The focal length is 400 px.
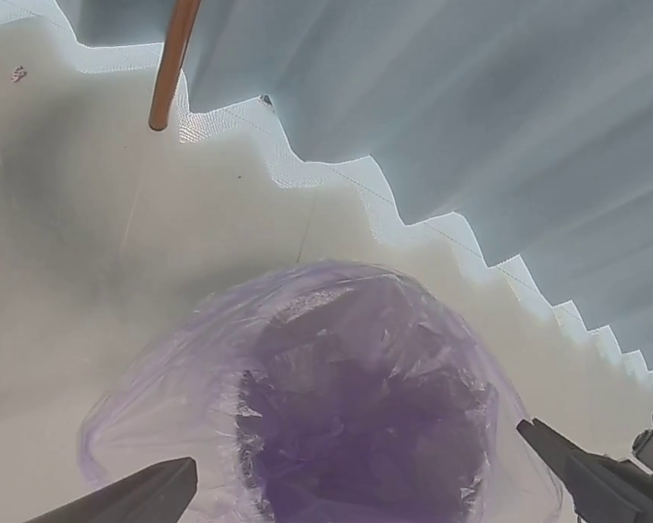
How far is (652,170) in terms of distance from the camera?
1.594 ft

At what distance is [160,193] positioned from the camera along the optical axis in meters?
0.508

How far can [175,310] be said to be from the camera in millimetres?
461

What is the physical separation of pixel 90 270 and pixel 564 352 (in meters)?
0.956

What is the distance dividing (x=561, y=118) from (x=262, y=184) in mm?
432

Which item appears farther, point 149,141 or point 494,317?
point 494,317

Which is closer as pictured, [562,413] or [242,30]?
[242,30]

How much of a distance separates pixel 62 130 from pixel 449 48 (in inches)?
20.48

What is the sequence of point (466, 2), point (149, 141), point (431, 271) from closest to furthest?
point (466, 2), point (149, 141), point (431, 271)

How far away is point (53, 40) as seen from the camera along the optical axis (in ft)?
1.654

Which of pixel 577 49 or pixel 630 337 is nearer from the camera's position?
pixel 577 49

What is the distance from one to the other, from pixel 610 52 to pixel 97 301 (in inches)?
27.09

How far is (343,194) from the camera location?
66.6 cm

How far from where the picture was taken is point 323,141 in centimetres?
56.3

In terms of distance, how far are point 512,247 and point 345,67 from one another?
445 mm

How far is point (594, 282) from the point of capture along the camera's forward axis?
2.420 feet

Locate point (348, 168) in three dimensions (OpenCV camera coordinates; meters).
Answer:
(0.038, -0.165, 0.698)

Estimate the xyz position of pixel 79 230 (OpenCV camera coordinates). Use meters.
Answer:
(-0.294, -0.038, 0.438)

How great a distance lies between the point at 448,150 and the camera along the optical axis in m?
0.566

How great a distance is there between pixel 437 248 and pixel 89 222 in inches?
22.61

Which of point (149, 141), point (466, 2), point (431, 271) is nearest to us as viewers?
point (466, 2)

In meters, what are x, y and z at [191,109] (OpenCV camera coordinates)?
(-0.196, -0.215, 0.541)

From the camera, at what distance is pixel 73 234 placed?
432mm
